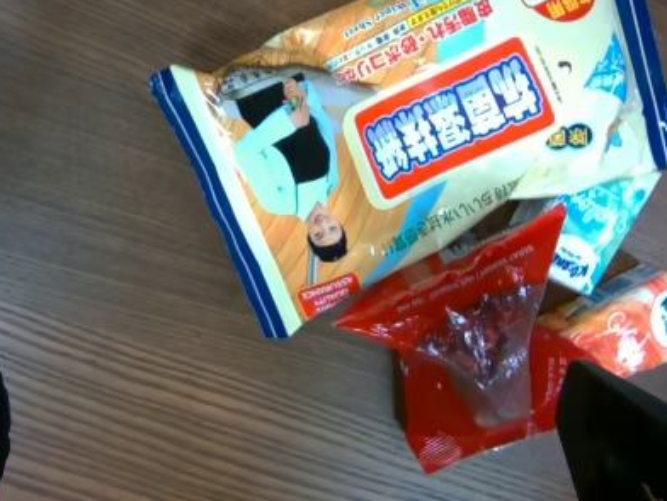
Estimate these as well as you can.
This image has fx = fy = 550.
Only counting the approach direction, the red pouch located at (477, 339) is forward of the fingertip plane by 11.8cm.
For the fingers to line up with the red pouch located at (477, 339), the hand should shift 8.5cm to the right.
The approach-axis offset between the TCP and the wipes pack located at (421, 143) is 16.3cm.
For the fingers to line up with the wipes pack located at (421, 143), the hand should shift 6.2cm to the right.
